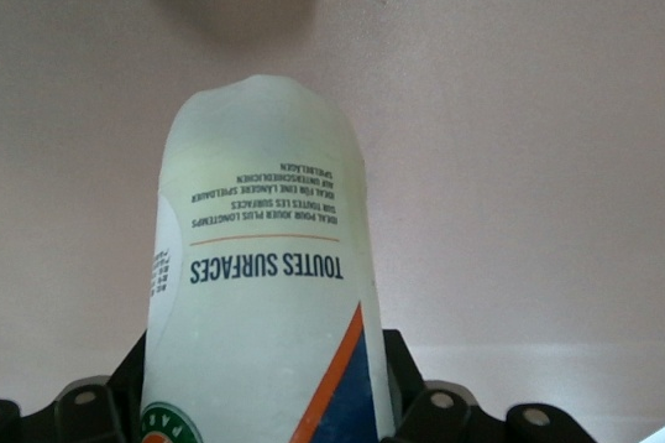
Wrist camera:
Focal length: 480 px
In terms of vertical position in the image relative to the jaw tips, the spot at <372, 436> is further down.
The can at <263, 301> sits 5.7 cm from the gripper's fingertips.
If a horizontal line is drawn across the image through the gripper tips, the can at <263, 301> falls above it.
